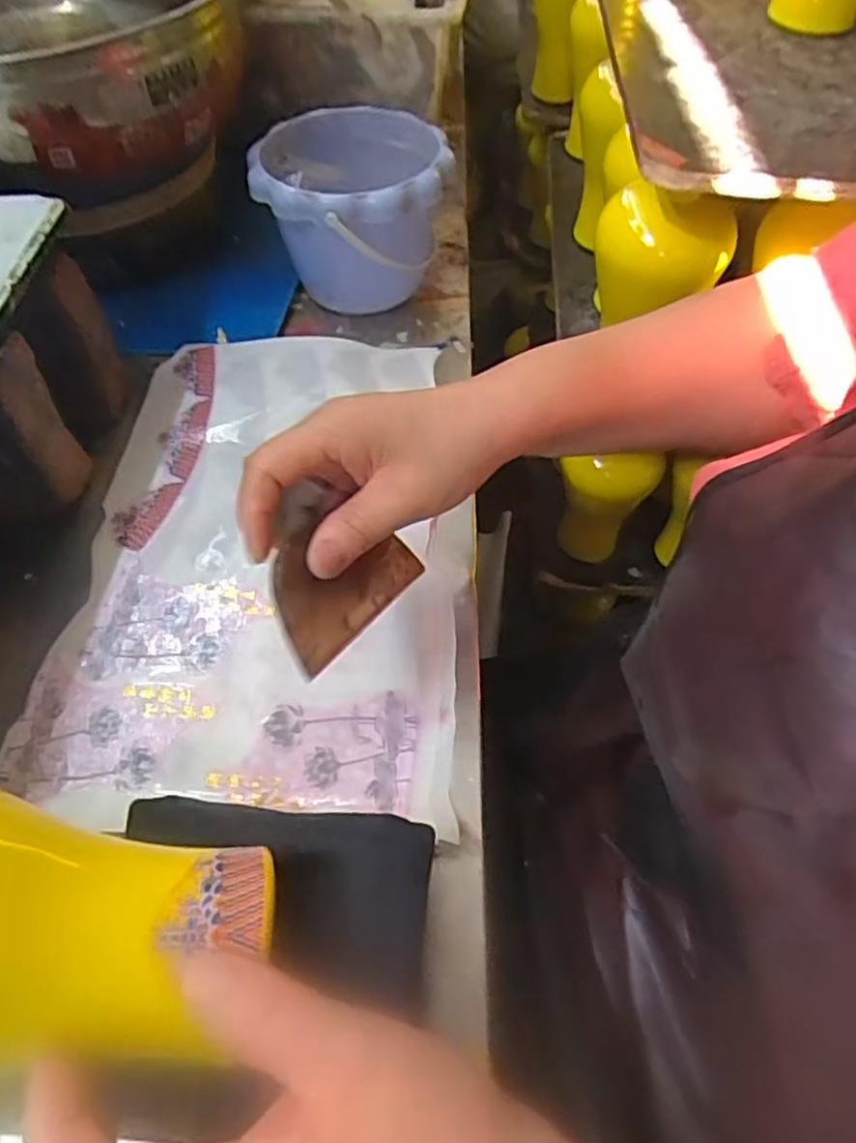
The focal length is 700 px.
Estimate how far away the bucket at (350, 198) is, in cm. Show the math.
Endpoints: (350, 106), (350, 316)
Actual size ≈ 17.1 cm
Size in the image = 316 − 106 = 210 px
Depth = focal length × actual size / size in the image = 700 × 17.1 / 210 = 57.0 cm
